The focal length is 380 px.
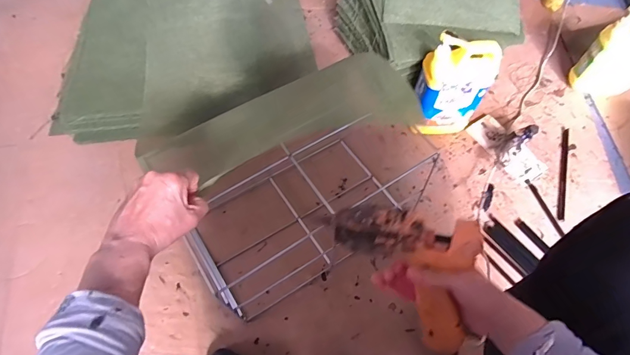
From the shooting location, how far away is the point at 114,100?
38.81 inches

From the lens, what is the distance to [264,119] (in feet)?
2.759

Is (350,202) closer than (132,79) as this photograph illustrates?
Yes

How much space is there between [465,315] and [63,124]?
1009mm

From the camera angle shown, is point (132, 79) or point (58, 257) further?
point (132, 79)

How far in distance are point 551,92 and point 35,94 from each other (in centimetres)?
139.5

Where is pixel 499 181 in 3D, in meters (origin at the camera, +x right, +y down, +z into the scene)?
(0.440, 0.011, 0.907)

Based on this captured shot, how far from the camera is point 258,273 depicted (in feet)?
2.588

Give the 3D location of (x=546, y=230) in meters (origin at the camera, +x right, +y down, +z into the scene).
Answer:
(0.517, 0.119, 0.852)

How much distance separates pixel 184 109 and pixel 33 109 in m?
0.420

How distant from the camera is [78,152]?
3.118 feet

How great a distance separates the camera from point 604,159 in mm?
943

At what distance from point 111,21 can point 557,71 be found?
129.8cm

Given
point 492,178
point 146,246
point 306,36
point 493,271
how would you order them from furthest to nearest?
point 306,36, point 492,178, point 493,271, point 146,246

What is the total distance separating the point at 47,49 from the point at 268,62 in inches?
25.42

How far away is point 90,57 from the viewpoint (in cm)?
105.8

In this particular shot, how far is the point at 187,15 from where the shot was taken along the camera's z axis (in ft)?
3.705

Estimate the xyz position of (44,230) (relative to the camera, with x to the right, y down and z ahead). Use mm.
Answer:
(-618, 120, 871)

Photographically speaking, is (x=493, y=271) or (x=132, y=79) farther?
(x=132, y=79)

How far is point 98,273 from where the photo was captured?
32.5cm

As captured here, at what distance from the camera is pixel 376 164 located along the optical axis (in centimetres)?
93.7

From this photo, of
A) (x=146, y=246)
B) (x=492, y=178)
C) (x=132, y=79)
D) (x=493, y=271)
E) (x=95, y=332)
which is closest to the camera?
(x=95, y=332)

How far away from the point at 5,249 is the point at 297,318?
2.179 ft
